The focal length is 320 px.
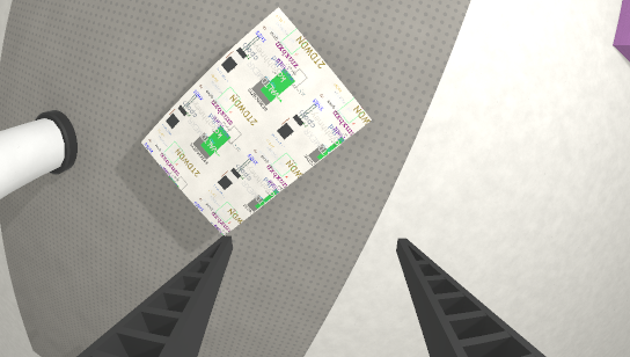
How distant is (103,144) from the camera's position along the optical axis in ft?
1.183

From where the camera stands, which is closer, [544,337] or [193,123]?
[193,123]

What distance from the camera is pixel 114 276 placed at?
0.433m

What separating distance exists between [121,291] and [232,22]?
1.442 ft

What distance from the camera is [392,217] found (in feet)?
4.013

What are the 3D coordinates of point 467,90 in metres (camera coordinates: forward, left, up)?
(1.049, -0.551, 0.311)

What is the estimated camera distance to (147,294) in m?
0.438

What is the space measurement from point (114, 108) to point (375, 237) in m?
1.082

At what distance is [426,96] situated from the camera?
0.325m

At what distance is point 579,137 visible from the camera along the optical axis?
1.074 meters

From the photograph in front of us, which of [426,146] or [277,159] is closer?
[277,159]

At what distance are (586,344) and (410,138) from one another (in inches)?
99.94

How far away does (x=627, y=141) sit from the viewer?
1061 millimetres

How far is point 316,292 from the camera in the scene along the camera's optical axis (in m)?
0.414

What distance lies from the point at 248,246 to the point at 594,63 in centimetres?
152.0

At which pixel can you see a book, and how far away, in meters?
(254, 123), 0.309 meters

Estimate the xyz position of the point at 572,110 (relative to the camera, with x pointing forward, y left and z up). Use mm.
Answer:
(1039, -1089, 265)

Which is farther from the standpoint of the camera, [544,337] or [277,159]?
[544,337]
